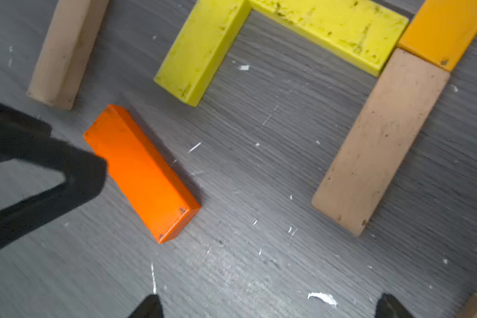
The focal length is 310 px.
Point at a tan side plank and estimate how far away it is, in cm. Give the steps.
Position in the image: (381, 141)
Edges: (333, 220), (424, 60)
Size in pixels = √((424 − 333)² + (220 − 60)²) = 184 px
True size ≈ 8.8 cm
Depth = focal length × true size / size in pixels = 310 × 8.8 / 184 = 14.8 cm
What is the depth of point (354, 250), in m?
0.168
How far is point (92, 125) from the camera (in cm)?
20.6
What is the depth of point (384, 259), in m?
0.163
